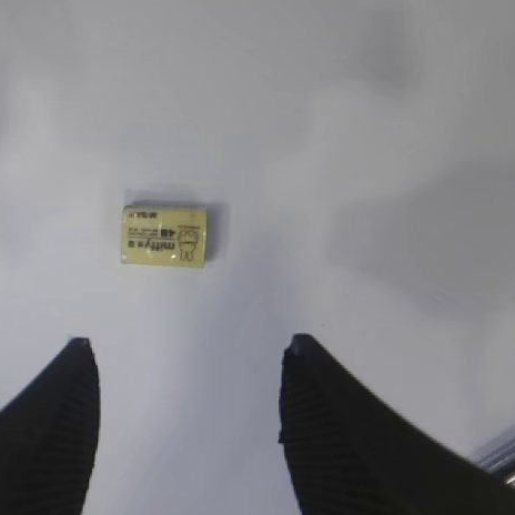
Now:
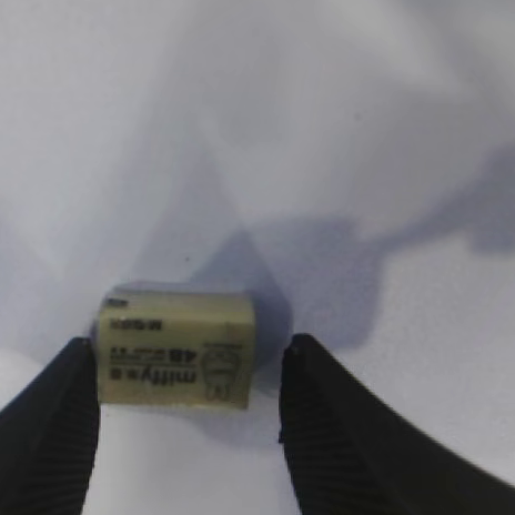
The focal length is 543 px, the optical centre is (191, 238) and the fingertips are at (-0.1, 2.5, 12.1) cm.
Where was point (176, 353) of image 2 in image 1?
[164, 231]
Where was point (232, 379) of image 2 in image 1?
[194, 247]
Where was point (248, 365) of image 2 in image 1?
[203, 241]
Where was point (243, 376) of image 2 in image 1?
[200, 247]
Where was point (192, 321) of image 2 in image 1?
[173, 213]
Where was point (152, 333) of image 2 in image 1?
[151, 219]
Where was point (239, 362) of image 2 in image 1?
[197, 237]
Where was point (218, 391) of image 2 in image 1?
[186, 254]
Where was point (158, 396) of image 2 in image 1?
[154, 257]
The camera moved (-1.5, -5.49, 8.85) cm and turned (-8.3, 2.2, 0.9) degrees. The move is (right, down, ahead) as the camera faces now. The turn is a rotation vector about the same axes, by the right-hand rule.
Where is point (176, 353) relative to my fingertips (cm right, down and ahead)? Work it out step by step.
Match in image 1: (164, 231)
Lens distortion: small
With the camera's turn undone = (164, 231) rotated by (8.3, -2.2, -0.9) degrees = (142, 152)
Parallax in y = 152 - 353 = -201 px
Pixels from centre = 152 - 238 = -86 px
Depth = (focal length × move down - pixels from centre × move ahead) / parallax = (543 × (-5.49) - (-86) × 8.85) / (-201) = (-2981.07 - (-761.1)) / (-201) = -2219.97 / (-201) = 11.0 cm
Right of the camera = (x - centre x) × depth / focal length = (176 - 191) × 11.0 / 543 = -0.3 cm
Down from the camera = (y - centre y) × depth / focal length = (353 - 238) × 11.0 / 543 = 2.3 cm
From the fingertips = (right, down, depth) - fingertips = (-0.3, 2.3, 11.0) - (-0.1, 2.5, 12.1) = (-0.2, -0.2, -1.1) cm
Would closing now pinch that exact spot? yes
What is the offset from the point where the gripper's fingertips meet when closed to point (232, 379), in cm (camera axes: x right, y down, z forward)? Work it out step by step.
Match in image 1: (194, 247)
Lens distortion: small
With the camera's turn undone = (194, 247) rotated by (8.3, -2.2, -0.9) degrees = (173, 168)
Parallax in y = 168 - 379 = -211 px
Pixels from centre = 168 - 238 = -70 px
Depth = (focal length × move down - pixels from centre × move ahead) / parallax = (543 × (-5.49) - (-70) × 8.85) / (-211) = (-2981.07 - (-619.5)) / (-211) = -2361.57 / (-211) = 11.2 cm
Right of the camera = (x - centre x) × depth / focal length = (232 - 191) × 11.2 / 543 = 0.8 cm
Down from the camera = (y - centre y) × depth / focal length = (379 - 238) × 11.2 / 543 = 2.9 cm
From the fingertips = (right, down, depth) - fingertips = (0.8, 2.9, 11.2) - (-0.1, 2.5, 12.1) = (0.9, 0.4, -0.9) cm
Would closing now pinch that exact spot? yes
